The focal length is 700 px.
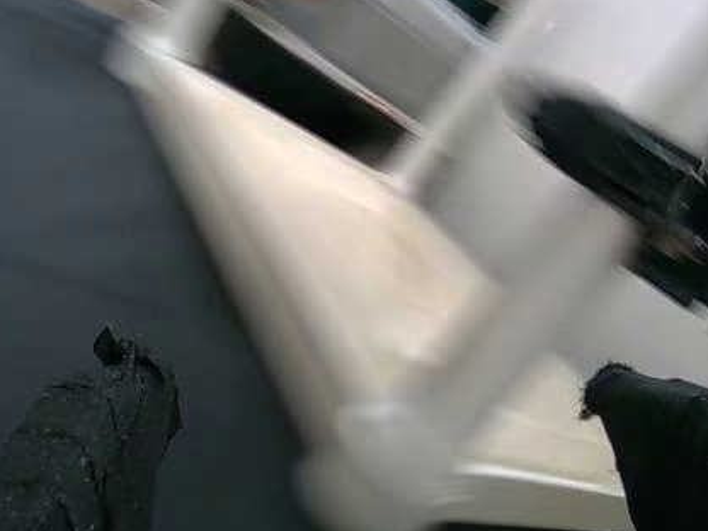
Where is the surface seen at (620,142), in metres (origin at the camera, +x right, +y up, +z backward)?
(0.084, 0.039, -0.222)

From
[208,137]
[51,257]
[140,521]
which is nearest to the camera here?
[140,521]

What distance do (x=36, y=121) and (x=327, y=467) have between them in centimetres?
27.3

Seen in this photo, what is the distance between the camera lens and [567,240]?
0.789ft

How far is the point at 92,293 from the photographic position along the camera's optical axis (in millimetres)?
290

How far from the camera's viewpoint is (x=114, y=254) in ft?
1.077

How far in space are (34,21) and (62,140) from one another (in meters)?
0.225

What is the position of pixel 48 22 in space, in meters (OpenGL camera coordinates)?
(-0.256, 0.203, -0.586)

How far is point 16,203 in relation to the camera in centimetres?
31.2

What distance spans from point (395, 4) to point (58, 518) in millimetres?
866

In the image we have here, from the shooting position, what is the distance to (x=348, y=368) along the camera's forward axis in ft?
1.004

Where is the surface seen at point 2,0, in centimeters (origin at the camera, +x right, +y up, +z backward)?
(-28.0, 21.0, -55.5)

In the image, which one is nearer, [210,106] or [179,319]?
[179,319]

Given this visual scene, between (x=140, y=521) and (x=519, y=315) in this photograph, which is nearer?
(x=140, y=521)

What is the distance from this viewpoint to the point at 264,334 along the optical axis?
0.342 metres

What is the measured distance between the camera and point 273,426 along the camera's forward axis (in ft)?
0.935

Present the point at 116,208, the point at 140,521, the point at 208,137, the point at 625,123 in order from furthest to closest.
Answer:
the point at 208,137, the point at 116,208, the point at 625,123, the point at 140,521

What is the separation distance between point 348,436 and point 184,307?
111 mm

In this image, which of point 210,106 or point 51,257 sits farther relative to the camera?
point 210,106

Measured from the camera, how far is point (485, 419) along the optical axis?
10.27 inches

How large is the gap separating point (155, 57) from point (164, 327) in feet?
1.092

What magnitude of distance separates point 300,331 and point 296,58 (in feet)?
1.932

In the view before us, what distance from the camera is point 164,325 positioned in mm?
302
